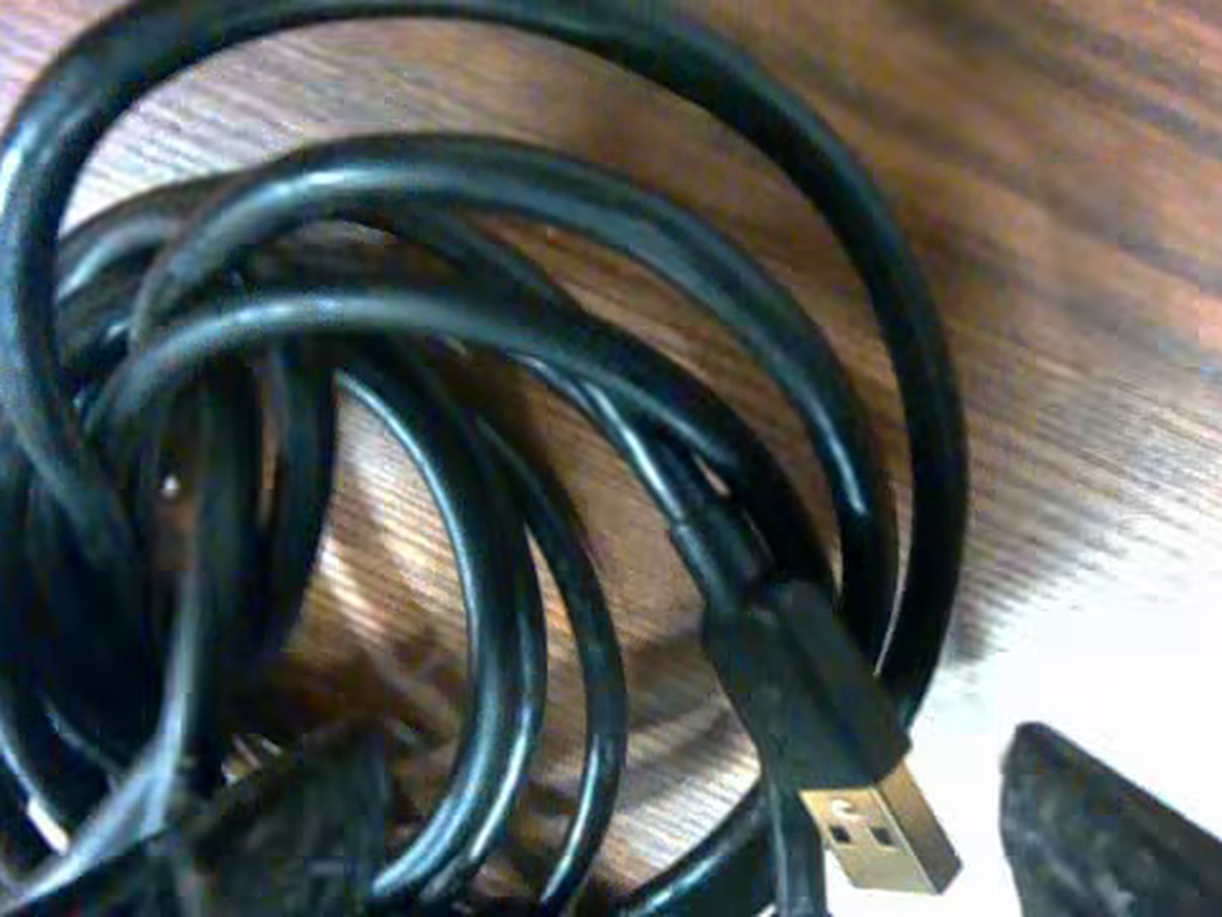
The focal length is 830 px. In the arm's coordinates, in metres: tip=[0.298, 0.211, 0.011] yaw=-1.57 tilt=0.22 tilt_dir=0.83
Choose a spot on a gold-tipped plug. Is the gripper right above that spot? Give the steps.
Gold-tipped plug: at (877, 829)
Where the gripper would land: (728, 663)
Offset right in the picture ≈ 0.020 m
Offset up in the picture ≈ 0.001 m
Picture right, in the arm's axes = (cos(yaw), sin(yaw)) = (cos(-1.57), sin(-1.57)) = (0.001, -1.000)
Picture up, in the arm's axes = (-sin(yaw), cos(yaw)) = (1.000, 0.001)
Move = offset right × picture right + offset up × picture up = 0.020 × (0.001, -1.000) + 0.001 × (1.000, 0.001) = (0.001, -0.020) m
Goal = tip + move = (0.298, 0.211) + (0.001, -0.020) = (0.299, 0.191) m
Distance to move = √(0.001² + (-0.020)²) = 0.02002 m
Lined up (within 0.02 m)? 0.02002 ≥ 0.02, so no
